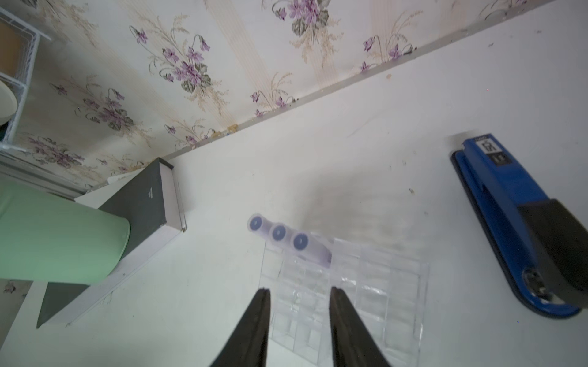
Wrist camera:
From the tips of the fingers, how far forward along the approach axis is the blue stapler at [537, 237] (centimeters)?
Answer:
Around 5.8 centimeters.
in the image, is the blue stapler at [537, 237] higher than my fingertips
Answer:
Yes.
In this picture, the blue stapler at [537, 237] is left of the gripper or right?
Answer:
Right.
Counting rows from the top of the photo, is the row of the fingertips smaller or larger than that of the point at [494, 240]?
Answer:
Larger.
